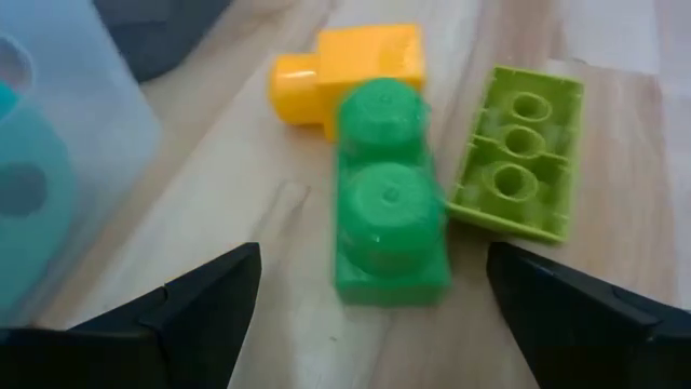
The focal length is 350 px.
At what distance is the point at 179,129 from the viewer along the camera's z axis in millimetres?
156

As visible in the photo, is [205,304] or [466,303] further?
[466,303]

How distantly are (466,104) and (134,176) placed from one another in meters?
0.142

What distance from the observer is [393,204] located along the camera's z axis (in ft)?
0.278

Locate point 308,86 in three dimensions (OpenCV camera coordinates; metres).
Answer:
(-0.014, -0.040, 0.128)

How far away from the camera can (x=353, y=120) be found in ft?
0.329

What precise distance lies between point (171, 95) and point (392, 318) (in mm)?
145

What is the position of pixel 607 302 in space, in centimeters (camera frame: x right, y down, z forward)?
(5.0, 2.0, 6.7)

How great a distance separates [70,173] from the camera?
4.57 inches

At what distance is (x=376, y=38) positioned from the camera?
12.8 cm

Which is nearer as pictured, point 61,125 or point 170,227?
point 61,125

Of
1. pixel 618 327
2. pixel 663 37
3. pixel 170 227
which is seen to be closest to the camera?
pixel 618 327

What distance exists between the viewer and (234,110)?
159 millimetres

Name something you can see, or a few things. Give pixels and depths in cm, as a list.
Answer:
- yellow brick (351, 67): 12.2 cm
- upturned lime brick (518, 152): 11.2 cm
- green brick (389, 211): 8.4 cm

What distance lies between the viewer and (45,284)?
118 mm

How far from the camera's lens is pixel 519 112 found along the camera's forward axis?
0.393ft

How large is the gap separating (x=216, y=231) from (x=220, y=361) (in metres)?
0.056

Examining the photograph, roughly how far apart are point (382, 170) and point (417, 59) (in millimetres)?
53
